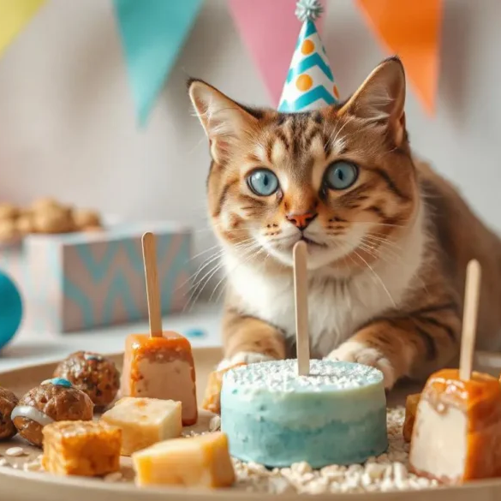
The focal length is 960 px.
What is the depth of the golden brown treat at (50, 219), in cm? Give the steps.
Edge pixels: (32, 224), (72, 219)
Physical span: about 3.6 cm
Apparent span = sqrt((72 - 32)^2 + (224 - 219)^2) = 40 px
Depth = focal length * physical span / apparent span = 960 * 3.6 / 40 = 86.4 cm
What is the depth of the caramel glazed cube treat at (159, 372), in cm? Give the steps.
Edge pixels: (183, 336), (183, 425)
Physical span: about 4.3 cm
Apparent span = 425 - 336 = 89 px
Depth = focal length * physical span / apparent span = 960 * 4.3 / 89 = 46.4 cm
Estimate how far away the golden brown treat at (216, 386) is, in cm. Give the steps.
Edge pixels: (242, 362), (214, 413)
Physical span: about 3.0 cm
Apparent span = sqrt((242 - 214)^2 + (413 - 362)^2) = 58 px
Depth = focal length * physical span / apparent span = 960 * 3.0 / 58 = 49.7 cm
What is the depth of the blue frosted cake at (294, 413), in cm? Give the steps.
Edge pixels: (220, 413), (386, 413)
Physical span: about 6.8 cm
Apparent span = 386 - 220 = 166 px
Depth = focal length * physical span / apparent span = 960 * 6.8 / 166 = 39.3 cm
